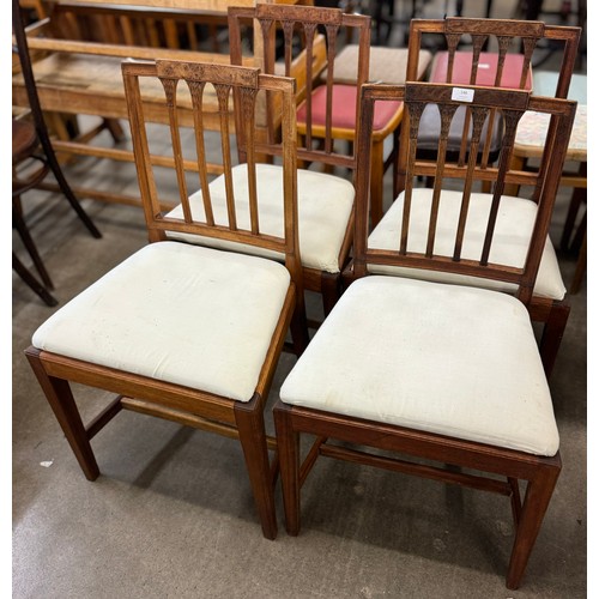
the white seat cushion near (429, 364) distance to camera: 166 cm
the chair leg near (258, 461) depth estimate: 175 cm
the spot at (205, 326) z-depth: 177 cm
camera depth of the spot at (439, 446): 161 cm
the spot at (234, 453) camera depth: 212 cm
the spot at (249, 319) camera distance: 179 cm
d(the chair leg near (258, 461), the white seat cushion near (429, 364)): 38 cm
